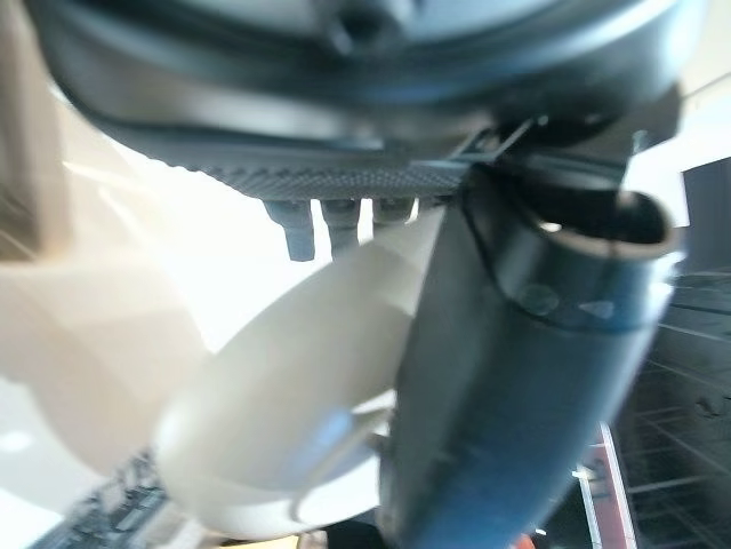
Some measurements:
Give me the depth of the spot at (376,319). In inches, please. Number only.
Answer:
3.6
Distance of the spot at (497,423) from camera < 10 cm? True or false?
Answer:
True.
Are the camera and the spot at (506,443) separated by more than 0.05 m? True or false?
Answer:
True.
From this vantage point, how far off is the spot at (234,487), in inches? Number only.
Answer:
5.0
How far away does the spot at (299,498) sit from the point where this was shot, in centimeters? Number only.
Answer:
13.7
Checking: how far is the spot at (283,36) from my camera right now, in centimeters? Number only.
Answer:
4.1
